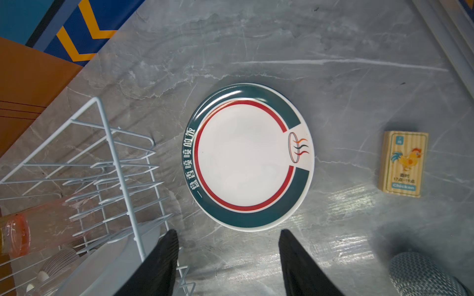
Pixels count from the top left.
**Compared with the chicken card, is the plate at [249, 150] further right or left in the photo?**
left

**Hey, if I want the gripper to keep clear of the chicken card, should it head down or up in the picture?**
down

